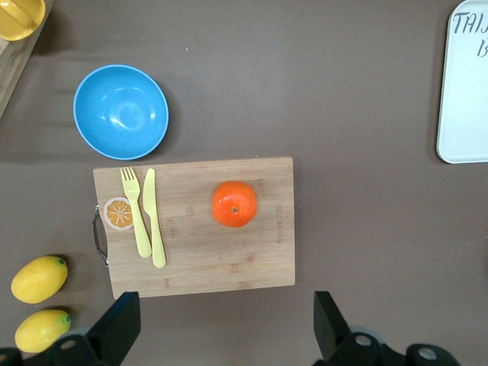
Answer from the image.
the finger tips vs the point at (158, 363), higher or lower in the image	Higher.
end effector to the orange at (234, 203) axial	11.2 in.
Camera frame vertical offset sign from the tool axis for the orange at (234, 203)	Up.
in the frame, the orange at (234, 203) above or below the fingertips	Above.
